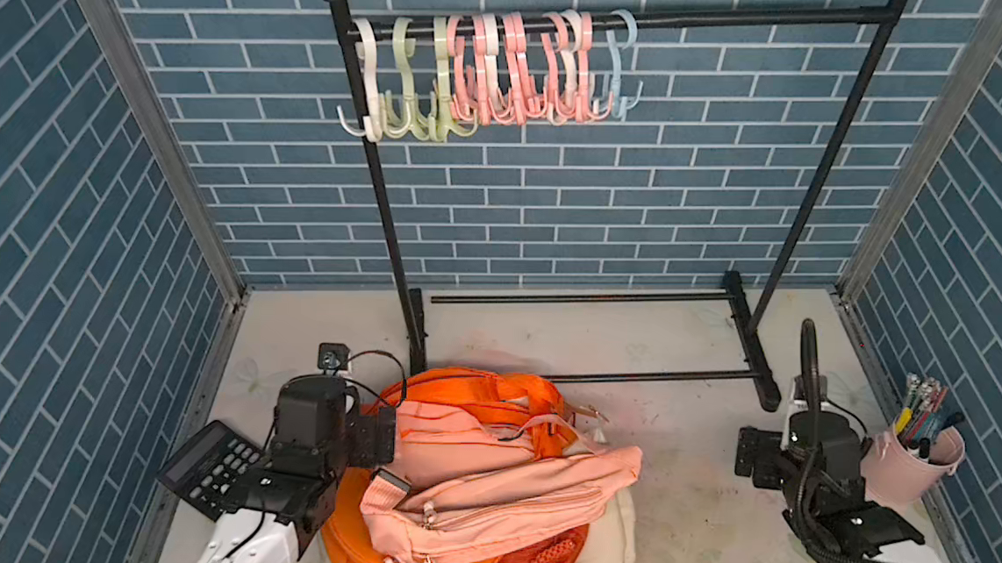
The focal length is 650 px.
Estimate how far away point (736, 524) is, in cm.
93.7
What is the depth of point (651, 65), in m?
0.935
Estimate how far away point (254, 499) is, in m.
0.573
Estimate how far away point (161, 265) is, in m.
1.039
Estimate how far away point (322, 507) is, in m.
0.609
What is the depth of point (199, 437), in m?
0.976
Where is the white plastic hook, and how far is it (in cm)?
(370, 129), 72.2 cm
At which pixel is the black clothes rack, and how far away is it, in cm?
(747, 327), 114.4 cm
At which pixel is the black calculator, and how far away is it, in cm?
(211, 467), 96.4 cm
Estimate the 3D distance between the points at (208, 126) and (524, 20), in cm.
58.3
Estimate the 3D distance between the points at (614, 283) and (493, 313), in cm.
25.3
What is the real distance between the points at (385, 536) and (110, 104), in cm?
73.1
